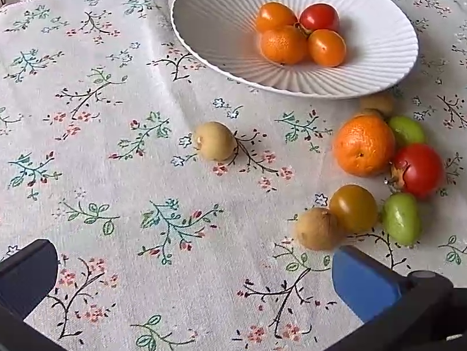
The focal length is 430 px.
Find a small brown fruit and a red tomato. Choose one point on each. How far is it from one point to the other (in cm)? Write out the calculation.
Small brown fruit: pixel (318, 230), depth ~ 23.5 cm
Red tomato: pixel (417, 170), depth ~ 25.2 cm
Difference in the image plane ~ 8.1 cm
Depth difference = 25.2 - 23.5 = 1.7 cm
Straight-line distance = sqrt(difference in the image plane**2 + depth difference**2) = sqrt(8.1**2 + 1.7**2) = 8.3 cm
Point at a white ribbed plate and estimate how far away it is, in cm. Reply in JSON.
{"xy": [215, 8], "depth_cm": 37.2}
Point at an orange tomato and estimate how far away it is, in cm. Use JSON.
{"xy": [273, 16], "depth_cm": 35.5}
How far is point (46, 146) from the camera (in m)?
0.302
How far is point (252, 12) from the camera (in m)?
0.385
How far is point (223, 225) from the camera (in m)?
0.260
